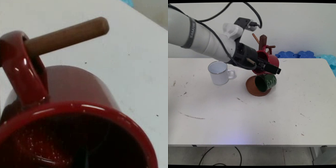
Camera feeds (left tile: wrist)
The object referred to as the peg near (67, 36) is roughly 4.5 centimeters long.
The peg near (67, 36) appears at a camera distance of 15.4 centimeters.
